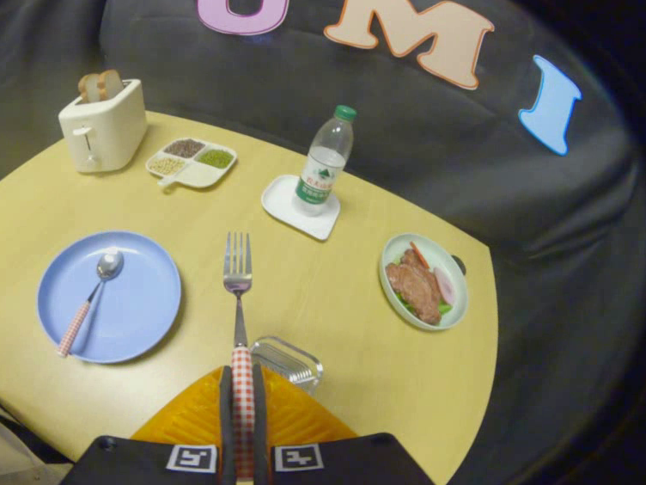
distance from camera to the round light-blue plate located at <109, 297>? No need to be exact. About 294 millimeters
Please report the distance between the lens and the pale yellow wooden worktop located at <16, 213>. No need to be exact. About 301 millimeters
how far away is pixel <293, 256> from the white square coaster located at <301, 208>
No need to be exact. About 113 millimeters
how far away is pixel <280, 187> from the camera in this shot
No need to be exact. About 553 millimeters
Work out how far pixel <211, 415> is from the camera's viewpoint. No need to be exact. About 81 millimeters
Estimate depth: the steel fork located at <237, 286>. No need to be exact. About 209 millimeters
